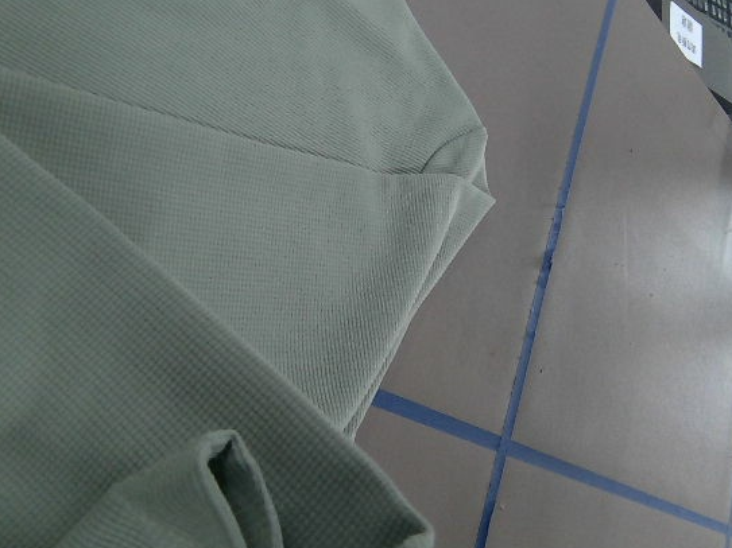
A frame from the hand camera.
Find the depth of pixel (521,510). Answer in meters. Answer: 0.42m.
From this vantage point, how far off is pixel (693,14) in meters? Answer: 0.71m.
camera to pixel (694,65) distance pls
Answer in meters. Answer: 0.69m.
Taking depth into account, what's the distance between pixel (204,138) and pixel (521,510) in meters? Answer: 0.32m.
